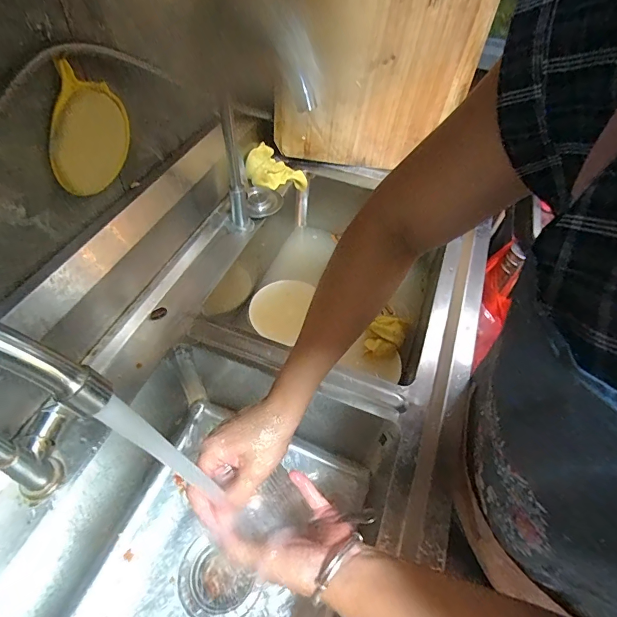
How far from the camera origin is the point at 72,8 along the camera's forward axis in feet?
1.235

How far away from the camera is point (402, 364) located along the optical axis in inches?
27.31

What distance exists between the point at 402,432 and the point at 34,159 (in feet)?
1.570

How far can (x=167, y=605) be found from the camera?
0.505m

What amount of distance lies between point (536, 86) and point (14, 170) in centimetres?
42.5

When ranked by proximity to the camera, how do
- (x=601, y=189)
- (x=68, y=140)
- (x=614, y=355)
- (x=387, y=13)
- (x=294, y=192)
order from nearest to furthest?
(x=614, y=355)
(x=601, y=189)
(x=68, y=140)
(x=387, y=13)
(x=294, y=192)

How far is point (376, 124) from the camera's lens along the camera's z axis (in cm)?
72.4

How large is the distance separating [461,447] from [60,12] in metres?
0.597

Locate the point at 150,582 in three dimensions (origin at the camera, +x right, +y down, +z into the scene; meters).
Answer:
(-0.203, 0.352, 0.516)

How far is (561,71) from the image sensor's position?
0.212 meters

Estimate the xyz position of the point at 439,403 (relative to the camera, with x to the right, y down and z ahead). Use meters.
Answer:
(0.161, 0.117, 0.491)

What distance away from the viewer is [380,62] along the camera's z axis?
65.5cm

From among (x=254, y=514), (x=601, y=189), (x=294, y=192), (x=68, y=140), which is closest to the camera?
(x=601, y=189)

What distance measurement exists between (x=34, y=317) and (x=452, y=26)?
0.692m

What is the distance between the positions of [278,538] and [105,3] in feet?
1.771

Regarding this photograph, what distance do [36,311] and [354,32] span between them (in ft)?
1.953

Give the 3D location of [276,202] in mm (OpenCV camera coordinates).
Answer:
(-56, -184, 696)

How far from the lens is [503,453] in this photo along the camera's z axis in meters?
0.288

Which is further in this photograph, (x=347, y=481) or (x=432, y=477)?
(x=347, y=481)

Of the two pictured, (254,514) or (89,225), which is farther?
(89,225)

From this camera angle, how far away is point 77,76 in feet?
1.300

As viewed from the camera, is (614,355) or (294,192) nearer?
(614,355)

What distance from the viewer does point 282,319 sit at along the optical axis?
0.750 m
